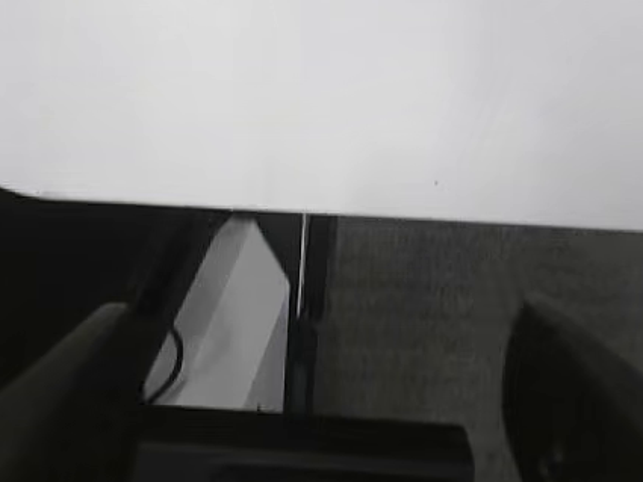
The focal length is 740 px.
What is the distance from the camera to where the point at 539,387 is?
4.11 inches

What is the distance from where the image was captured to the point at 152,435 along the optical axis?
0.21 meters

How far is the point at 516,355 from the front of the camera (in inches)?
4.48

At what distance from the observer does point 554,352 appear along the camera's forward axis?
3.92 inches

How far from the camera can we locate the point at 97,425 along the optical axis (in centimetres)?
10.3

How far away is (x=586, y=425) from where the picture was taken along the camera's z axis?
0.297 ft

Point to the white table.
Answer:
(332, 24)
